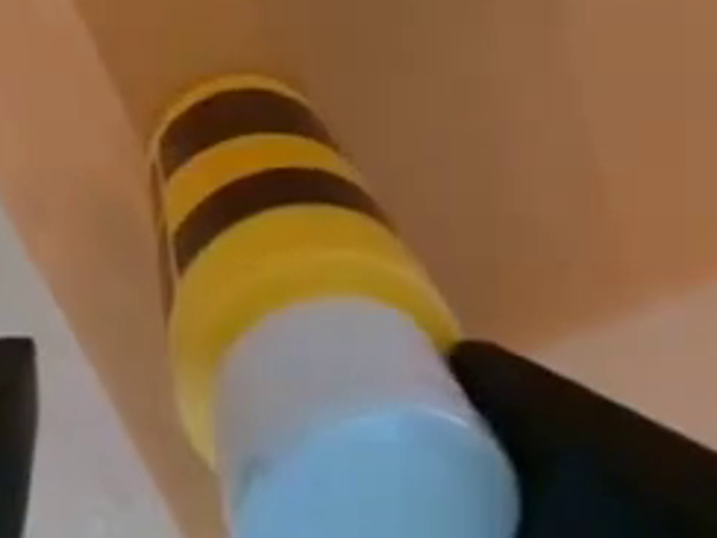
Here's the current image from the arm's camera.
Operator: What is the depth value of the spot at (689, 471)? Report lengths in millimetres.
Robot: 80 mm
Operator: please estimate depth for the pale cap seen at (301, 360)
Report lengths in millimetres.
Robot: 92 mm
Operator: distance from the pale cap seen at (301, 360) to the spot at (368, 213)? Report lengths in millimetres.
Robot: 35 mm
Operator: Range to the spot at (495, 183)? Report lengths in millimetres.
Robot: 192 mm
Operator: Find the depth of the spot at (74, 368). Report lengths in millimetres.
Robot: 189 mm
